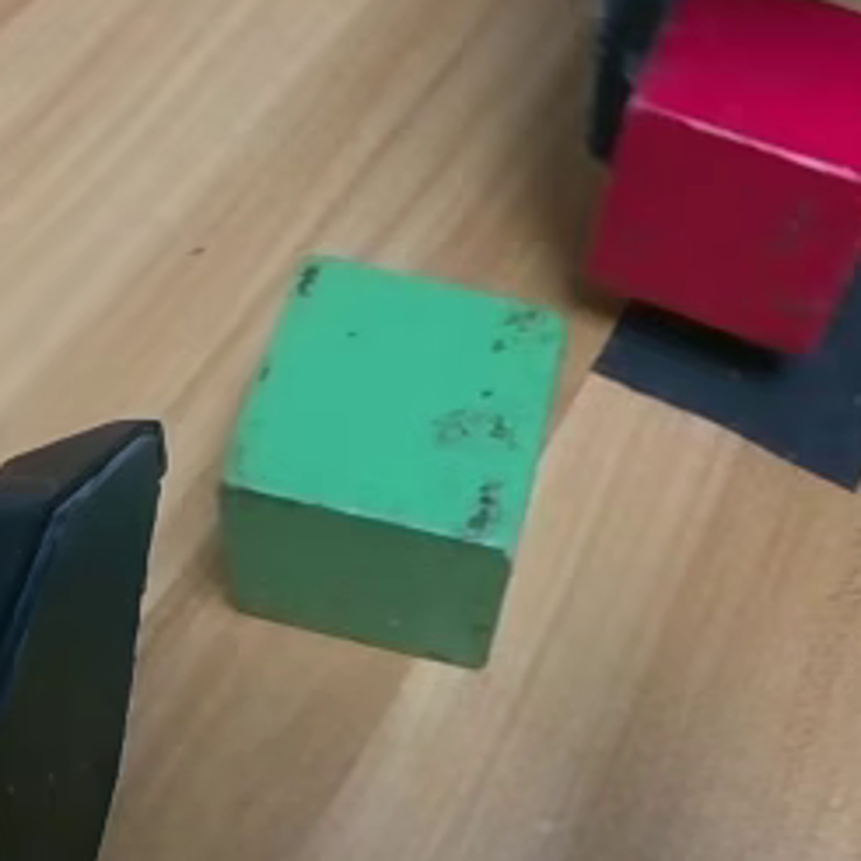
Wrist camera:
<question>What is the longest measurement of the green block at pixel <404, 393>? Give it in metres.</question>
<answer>0.053 m</answer>
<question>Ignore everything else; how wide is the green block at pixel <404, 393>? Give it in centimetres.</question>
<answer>3.8 cm</answer>
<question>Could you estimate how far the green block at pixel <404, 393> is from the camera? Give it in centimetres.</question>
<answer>18.5 cm</answer>
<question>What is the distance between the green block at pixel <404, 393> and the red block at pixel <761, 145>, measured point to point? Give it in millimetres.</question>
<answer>64 mm</answer>
